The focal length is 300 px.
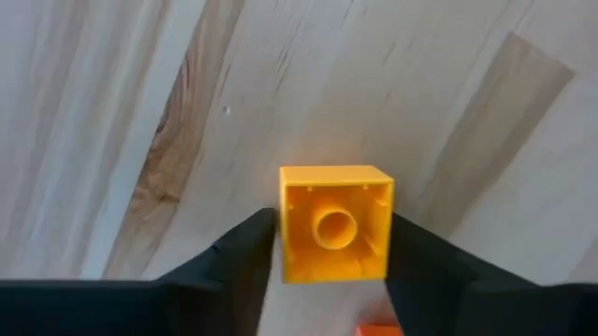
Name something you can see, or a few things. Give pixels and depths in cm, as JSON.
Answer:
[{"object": "small yellow-orange plastic brick", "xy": [334, 222], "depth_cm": 9.1}]

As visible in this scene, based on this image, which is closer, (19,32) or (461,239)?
(19,32)

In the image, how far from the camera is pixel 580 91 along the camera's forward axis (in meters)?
0.11

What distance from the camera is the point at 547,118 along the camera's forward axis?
4.36 inches

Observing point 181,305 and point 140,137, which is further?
point 140,137

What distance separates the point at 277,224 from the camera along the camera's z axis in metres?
0.11

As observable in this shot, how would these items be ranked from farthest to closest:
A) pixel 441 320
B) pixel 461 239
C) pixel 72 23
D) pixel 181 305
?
1. pixel 461 239
2. pixel 72 23
3. pixel 441 320
4. pixel 181 305

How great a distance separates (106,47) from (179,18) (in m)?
0.02

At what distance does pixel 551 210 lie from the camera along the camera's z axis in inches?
4.73

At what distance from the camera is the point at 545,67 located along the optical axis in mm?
106

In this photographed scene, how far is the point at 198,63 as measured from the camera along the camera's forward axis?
95 mm

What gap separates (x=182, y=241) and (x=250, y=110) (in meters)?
0.05

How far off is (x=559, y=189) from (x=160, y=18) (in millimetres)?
157

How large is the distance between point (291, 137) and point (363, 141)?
0.99 inches

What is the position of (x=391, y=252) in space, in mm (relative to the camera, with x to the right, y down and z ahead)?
(28, 25, 91)

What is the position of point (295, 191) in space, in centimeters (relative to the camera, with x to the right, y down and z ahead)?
(-0.2, 0.6, 8.9)

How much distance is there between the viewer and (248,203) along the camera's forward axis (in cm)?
10.7

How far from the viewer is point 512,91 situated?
10.7 cm
